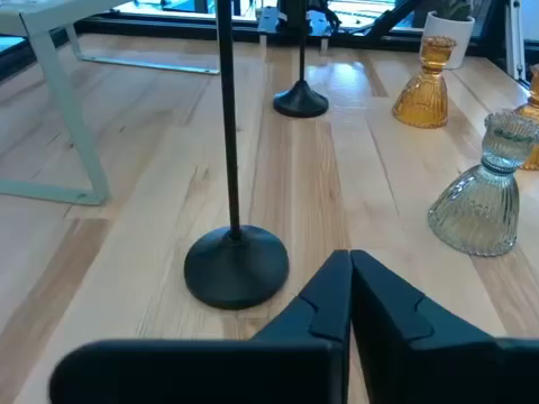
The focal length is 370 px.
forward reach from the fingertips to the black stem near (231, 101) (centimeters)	9.3
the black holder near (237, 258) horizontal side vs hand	left
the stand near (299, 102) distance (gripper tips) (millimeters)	366
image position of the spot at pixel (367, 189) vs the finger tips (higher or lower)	higher
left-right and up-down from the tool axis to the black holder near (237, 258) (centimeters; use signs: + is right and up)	-6.3, -5.8
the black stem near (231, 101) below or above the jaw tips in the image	above
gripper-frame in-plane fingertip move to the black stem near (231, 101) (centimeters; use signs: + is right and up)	-5.4, 4.2
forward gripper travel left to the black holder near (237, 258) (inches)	4.5
